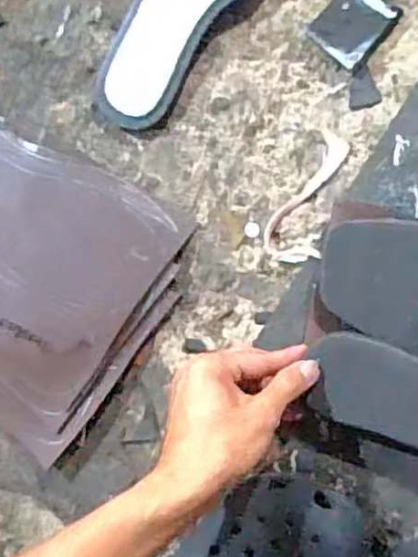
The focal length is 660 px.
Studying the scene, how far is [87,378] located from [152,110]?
22.1cm

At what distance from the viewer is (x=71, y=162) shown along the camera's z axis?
0.553 m

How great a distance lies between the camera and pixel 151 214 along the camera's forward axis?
53.6 centimetres

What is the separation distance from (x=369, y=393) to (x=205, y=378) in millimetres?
129

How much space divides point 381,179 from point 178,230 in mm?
166

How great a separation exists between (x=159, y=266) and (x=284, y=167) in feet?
0.418

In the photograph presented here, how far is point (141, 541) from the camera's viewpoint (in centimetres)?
38.7

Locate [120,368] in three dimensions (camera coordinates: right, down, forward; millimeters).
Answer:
(-68, 70, 526)

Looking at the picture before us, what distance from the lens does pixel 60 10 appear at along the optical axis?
0.585 metres

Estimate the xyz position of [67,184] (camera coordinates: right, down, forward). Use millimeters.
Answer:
(-112, -76, 547)

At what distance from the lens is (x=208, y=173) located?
537 millimetres

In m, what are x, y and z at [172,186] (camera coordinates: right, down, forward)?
(-0.028, -0.075, 0.544)

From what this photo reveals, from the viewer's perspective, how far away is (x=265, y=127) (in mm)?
530

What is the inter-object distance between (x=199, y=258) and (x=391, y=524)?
25.0cm

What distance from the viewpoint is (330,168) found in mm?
515

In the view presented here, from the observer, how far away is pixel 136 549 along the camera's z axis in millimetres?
386

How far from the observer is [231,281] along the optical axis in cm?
52.9

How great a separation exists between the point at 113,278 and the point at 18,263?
0.259ft
